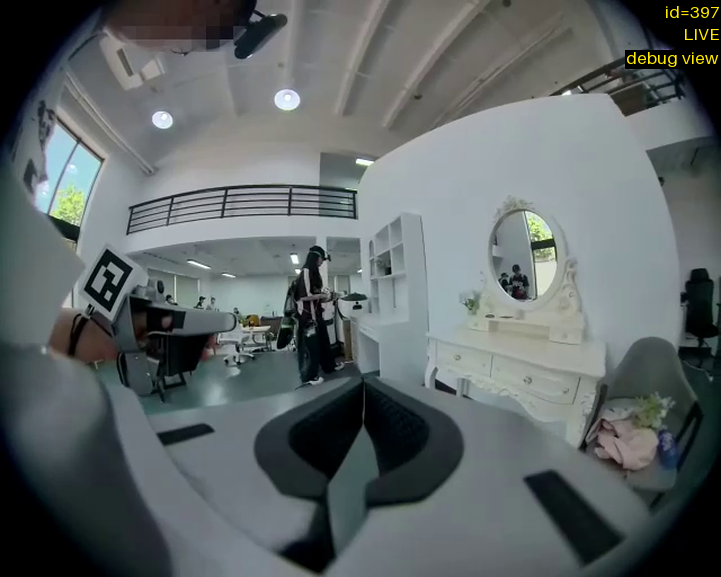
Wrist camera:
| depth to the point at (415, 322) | 171 cm |
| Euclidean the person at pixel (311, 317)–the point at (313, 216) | 267 cm |
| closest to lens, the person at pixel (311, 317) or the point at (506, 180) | The point at (506, 180) |
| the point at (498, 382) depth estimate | 63 cm |
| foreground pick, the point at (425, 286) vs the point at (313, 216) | The point at (425, 286) |
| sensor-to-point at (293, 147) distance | 354 cm |
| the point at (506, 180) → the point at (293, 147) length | 501 cm |
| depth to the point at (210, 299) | 473 cm |
